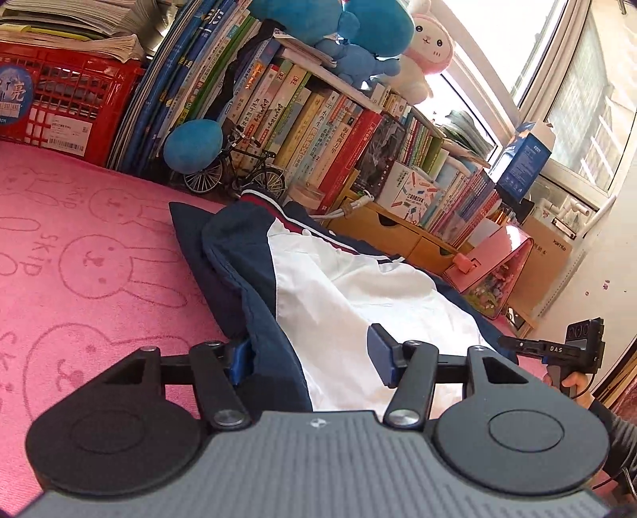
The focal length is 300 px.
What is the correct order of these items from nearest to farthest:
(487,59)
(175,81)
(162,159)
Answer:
(175,81)
(162,159)
(487,59)

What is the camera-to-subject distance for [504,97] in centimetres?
71.9

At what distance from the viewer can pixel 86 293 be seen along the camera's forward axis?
0.147 meters

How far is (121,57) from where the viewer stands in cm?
17.5

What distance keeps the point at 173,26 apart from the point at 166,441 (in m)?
0.382

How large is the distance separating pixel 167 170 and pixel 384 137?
38.9cm

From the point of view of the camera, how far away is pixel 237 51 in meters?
0.309

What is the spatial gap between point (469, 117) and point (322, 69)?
1.471 feet

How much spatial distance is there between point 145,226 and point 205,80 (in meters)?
0.209

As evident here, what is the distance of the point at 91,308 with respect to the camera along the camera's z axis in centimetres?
14.1

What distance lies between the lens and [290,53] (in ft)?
1.138

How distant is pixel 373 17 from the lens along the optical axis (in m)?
0.355

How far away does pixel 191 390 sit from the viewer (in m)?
0.142

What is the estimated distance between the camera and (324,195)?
19.27 inches

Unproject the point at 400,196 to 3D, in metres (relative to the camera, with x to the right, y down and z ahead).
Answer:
(0.160, -0.119, 0.550)

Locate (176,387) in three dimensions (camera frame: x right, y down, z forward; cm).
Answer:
(-7.8, 7.2, 13.9)

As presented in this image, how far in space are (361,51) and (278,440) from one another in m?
0.524

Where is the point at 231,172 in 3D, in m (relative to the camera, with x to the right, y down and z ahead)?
(-0.127, -0.124, 0.409)

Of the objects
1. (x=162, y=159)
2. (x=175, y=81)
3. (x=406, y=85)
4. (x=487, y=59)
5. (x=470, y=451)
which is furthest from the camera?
(x=487, y=59)

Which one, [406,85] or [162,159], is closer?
[162,159]

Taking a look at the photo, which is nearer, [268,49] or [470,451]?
[470,451]

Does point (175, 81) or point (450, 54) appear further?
point (450, 54)

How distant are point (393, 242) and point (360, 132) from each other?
0.254m
